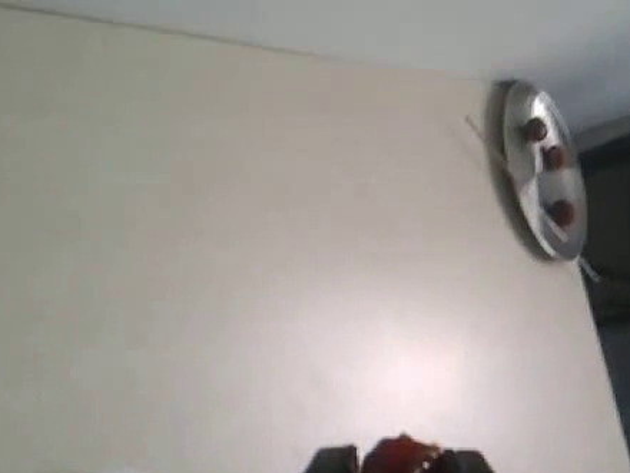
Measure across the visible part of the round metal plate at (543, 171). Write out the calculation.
Physical span ≈ 20.2 cm
Opposite edges: (522, 82), (566, 260)
Apparent span = √((566 − 522)² + (260 − 82)²) = 183 px
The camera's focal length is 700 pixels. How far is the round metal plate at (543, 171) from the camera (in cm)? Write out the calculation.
Depth = focal length × physical span ÷ apparent span = 700 × 20.2 ÷ 183 = 77.3 cm
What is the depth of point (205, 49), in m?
0.413
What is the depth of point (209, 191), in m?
0.392
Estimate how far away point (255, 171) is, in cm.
42.5
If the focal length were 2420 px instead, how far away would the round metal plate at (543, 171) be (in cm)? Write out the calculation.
Depth = focal length × physical span ÷ apparent span = 2420 × 20.2 ÷ 183 = 267.1 cm
